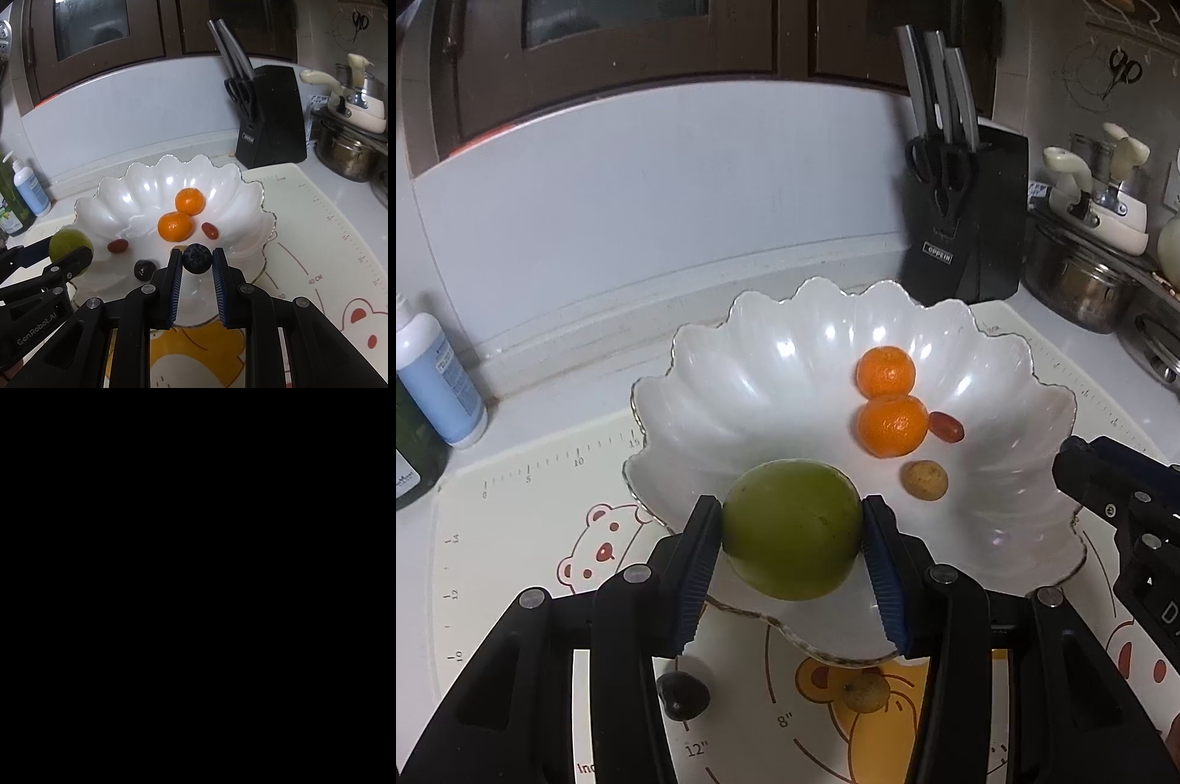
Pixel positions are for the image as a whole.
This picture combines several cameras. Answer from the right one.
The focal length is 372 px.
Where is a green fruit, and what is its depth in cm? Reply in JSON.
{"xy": [791, 529], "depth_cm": 9.8}
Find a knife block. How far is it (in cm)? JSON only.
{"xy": [970, 223], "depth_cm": 32.2}
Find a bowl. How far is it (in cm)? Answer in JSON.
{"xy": [733, 385], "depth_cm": 27.5}
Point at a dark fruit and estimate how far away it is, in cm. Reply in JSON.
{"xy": [683, 694], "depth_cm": 13.3}
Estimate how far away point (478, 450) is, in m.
0.256
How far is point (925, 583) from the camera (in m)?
0.071
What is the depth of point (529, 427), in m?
0.278
